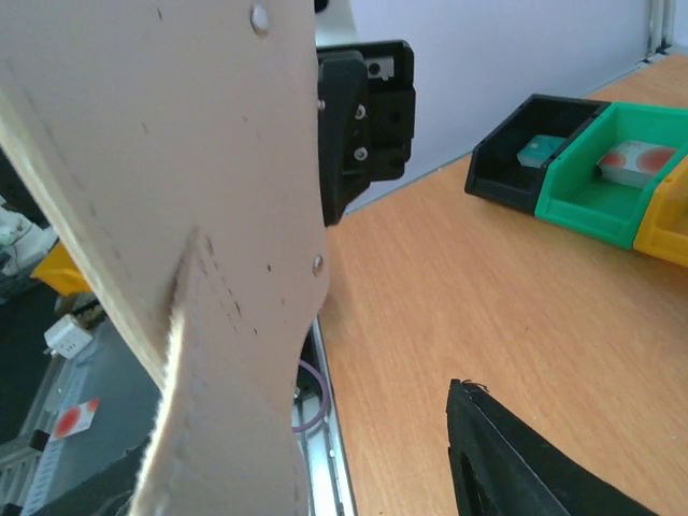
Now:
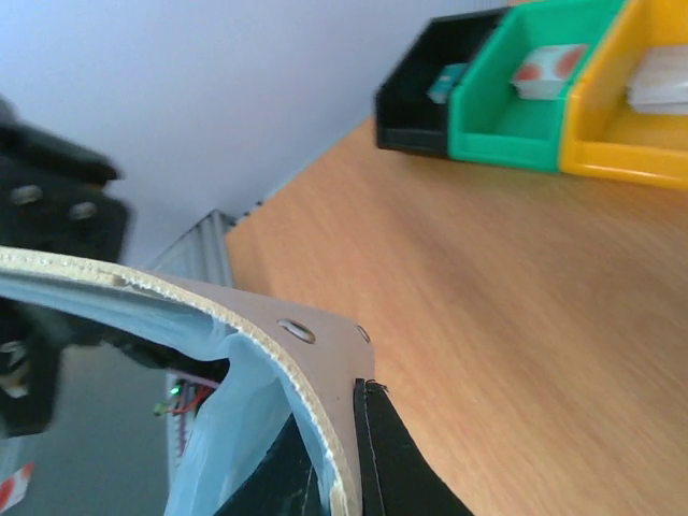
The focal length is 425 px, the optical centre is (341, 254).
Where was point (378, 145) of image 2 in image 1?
[466, 190]
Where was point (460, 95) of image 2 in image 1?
[556, 167]
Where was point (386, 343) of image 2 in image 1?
[457, 358]
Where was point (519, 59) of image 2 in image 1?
[608, 146]
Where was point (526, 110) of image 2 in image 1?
[605, 189]
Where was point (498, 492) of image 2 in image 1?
hidden
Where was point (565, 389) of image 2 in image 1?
[615, 423]
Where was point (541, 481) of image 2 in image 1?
hidden
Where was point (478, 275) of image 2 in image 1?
[547, 318]
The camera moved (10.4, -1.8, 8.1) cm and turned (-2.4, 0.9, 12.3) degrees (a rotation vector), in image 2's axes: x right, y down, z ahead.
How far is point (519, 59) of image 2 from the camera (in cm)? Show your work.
Match in image 1: (608, 146)
Lens distortion: small
With the camera's turn undone = (608, 146) rotated by (2.4, -0.9, -12.3) degrees = (572, 74)
Disparity in x = 572 - 519 = 53 px
Pixels from centre = 572 - 341 = 231 px
Depth = (focal length * move right - pixels from centre * move ahead) / disparity = (425 * 10.4 - 231 * 8.1) / 53 = (4420 - 1871.1) / 53 = 2548.9 / 53 = 48.1 cm
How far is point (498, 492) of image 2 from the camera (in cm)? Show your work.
Match in image 1: hidden, so can't triangulate
Depth: about 29.6 cm
